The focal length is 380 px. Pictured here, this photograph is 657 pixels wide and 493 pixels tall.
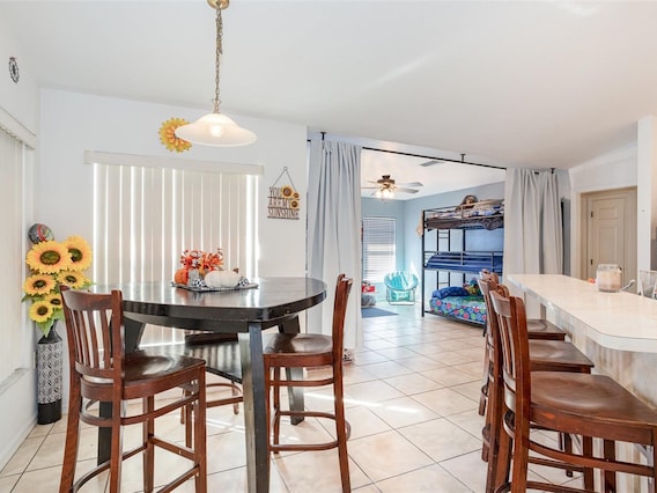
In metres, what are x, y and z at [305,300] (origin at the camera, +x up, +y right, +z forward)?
(-0.24, -0.10, 1.68)

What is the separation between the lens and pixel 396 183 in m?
7.03

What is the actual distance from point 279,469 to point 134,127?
8.99 ft

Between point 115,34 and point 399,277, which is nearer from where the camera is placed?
point 115,34

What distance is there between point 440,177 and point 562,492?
5.72 m

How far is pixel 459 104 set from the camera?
3.10 m

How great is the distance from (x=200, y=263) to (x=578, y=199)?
17.3ft

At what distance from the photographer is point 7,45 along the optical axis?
2131mm

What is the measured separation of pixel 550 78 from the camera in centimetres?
263

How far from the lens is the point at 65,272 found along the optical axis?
2.58 m

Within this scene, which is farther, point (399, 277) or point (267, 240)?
point (399, 277)

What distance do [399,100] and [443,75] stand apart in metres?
0.47

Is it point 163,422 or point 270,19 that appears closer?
point 270,19

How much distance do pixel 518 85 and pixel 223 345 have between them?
275cm

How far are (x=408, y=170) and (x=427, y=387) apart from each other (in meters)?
3.67

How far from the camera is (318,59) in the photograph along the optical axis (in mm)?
2409

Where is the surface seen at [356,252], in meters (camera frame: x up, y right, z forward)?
(-0.07, 0.31, 4.10)

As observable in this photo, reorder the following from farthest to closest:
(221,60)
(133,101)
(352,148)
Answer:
1. (352,148)
2. (133,101)
3. (221,60)

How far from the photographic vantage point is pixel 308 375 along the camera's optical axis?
3.84m

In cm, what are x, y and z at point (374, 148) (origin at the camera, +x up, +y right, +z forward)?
(113, 53, 435)

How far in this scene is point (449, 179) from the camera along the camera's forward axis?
674 cm

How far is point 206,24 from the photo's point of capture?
2057 mm

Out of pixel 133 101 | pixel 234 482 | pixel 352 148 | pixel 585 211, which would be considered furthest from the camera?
pixel 585 211
